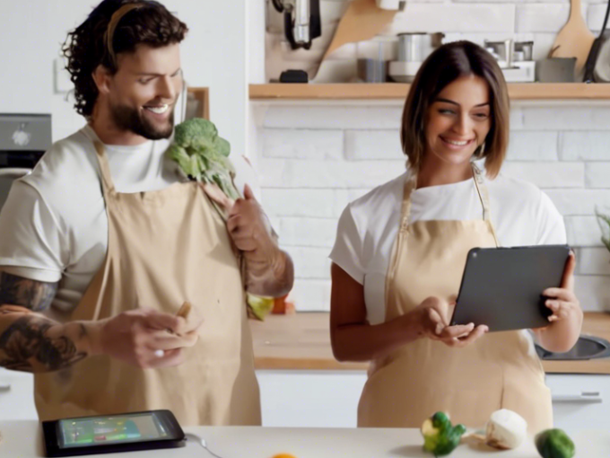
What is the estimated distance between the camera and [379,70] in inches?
113

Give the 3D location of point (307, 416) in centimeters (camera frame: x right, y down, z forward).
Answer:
(1, 53, 250)

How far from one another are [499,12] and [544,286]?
1.57 meters

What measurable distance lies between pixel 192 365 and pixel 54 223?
15.0 inches

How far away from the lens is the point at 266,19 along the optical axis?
299 centimetres

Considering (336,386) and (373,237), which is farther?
(336,386)

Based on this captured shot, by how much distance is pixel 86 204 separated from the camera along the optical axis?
5.41 feet

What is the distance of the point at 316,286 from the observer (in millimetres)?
3127

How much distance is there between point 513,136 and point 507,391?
148 cm

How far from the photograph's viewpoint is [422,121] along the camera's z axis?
5.92 ft

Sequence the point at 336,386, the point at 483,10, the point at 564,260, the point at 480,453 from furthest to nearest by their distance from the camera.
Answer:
the point at 483,10, the point at 336,386, the point at 564,260, the point at 480,453

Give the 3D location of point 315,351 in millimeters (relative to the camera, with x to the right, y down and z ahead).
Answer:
(29, 351, 2526)

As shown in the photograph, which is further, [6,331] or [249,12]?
[249,12]

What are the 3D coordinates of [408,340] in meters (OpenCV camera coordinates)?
(0.20, 0.22, 1.71)

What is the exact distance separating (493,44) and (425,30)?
0.88 feet

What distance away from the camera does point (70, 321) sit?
5.38 feet

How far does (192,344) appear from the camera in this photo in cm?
155

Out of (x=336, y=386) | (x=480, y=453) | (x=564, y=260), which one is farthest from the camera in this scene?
(x=336, y=386)

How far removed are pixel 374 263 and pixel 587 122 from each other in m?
1.57

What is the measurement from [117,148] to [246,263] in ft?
1.13

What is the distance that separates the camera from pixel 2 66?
8.20 ft

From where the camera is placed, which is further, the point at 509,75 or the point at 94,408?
the point at 509,75

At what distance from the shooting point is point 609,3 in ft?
9.55
